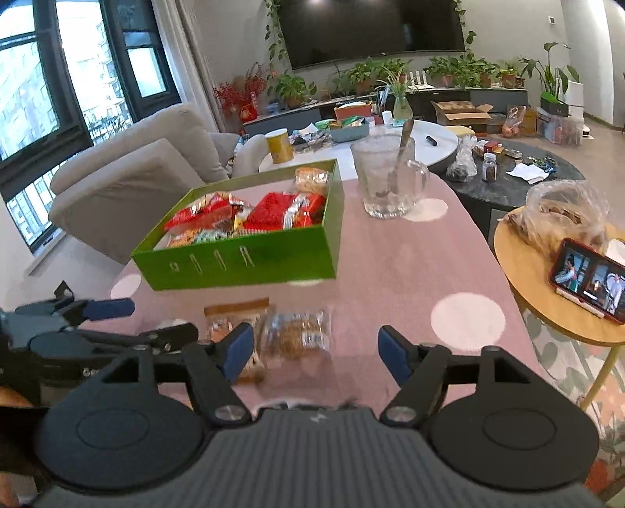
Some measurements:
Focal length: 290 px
Prompt: Give me the direct distance from pixel (449, 83) to pixel (429, 258). [m]
Response: Roughly 2.566 m in a straight line.

Prompt: Check which of pixel (516, 220) and pixel (429, 258) is farther from the camera.
Response: Pixel (516, 220), I'd say.

Prompt: please estimate depth for pixel (154, 238)
[m]
Response: I'd say 0.402 m.

Prompt: When you look at this photo, can you tell me which of the two, pixel (449, 83) or pixel (366, 464), is positioned farther away from the camera that took it?
Response: Pixel (449, 83), I'd say.

Prompt: How far from pixel (154, 238) is pixel (366, 464) in m?
Response: Approximately 0.450 m.

